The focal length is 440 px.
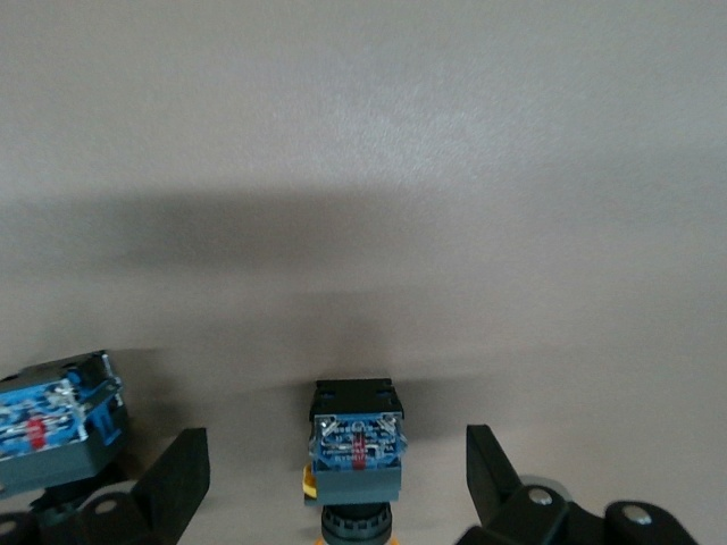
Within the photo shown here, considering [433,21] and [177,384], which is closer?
[433,21]

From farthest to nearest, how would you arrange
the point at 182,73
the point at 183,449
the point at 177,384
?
the point at 177,384, the point at 182,73, the point at 183,449

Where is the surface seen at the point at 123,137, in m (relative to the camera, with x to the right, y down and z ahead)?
(-0.089, -0.050, 0.159)

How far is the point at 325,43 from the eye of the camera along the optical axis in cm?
15.7

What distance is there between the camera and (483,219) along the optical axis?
0.577 ft

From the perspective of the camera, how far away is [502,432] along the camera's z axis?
197 millimetres

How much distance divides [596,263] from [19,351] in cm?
23.7

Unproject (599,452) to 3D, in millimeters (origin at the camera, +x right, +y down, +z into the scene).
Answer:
(109, 83, 203)

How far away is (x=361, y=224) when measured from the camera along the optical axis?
0.17m

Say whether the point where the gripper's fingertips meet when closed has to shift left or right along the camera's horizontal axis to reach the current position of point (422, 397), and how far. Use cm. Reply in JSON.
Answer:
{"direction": "right", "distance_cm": 3.5}

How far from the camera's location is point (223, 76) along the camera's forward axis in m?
0.16

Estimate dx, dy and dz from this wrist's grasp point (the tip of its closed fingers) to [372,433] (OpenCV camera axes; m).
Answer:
(0.013, 0.000, 0.000)

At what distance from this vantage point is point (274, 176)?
0.17 m

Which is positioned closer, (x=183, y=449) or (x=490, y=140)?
(x=183, y=449)

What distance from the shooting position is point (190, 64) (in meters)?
0.16

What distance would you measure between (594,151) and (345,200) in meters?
0.10

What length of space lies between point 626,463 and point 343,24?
0.745ft

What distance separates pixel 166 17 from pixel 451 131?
0.11 meters

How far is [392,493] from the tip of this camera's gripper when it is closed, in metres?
0.03

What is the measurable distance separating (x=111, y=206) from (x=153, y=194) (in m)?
0.02

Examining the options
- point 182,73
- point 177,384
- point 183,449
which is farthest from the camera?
point 177,384

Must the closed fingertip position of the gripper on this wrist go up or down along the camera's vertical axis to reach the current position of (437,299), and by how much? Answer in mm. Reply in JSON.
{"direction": "up", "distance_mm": 49}

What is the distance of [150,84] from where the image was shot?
15.6cm

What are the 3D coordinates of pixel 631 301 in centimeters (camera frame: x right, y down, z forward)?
(11.4, 1.2, 18.8)

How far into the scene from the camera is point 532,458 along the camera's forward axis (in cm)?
20.1

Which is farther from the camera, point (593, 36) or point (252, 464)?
point (252, 464)

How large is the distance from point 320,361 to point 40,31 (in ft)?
0.51
